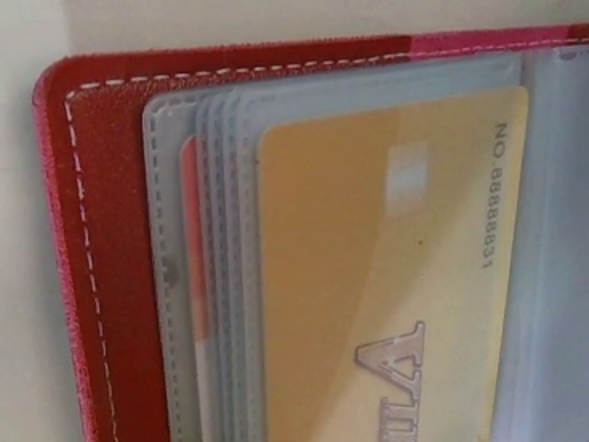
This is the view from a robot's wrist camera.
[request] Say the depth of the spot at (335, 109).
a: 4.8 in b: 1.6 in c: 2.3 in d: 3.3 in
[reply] d
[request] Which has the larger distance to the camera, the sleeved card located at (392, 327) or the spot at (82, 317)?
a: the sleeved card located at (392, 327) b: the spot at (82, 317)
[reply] a
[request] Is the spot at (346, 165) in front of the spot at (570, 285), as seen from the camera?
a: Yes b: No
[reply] a
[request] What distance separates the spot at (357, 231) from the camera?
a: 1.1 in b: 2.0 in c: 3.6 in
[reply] c
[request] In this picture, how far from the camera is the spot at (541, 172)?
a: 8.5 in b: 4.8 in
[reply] b
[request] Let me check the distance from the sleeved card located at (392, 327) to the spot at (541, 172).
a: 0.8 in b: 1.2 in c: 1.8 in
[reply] c
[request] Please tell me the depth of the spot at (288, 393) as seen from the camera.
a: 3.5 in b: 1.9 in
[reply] a
